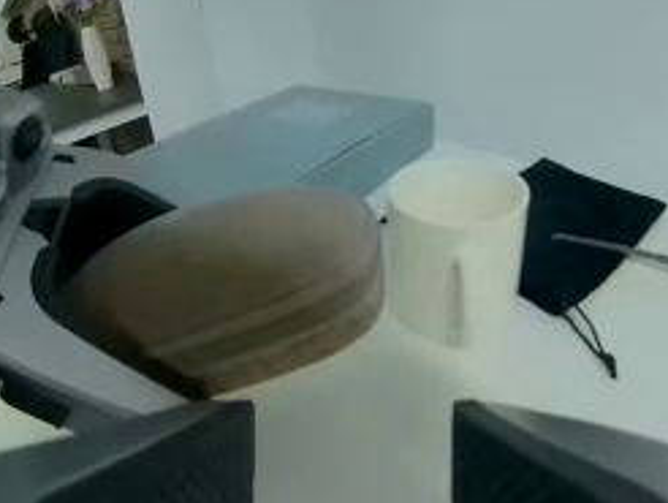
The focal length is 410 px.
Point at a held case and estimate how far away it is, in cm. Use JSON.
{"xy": [224, 286], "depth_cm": 13.1}
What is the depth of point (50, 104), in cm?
121.7
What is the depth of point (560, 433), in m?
0.071
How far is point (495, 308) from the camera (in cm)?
23.4
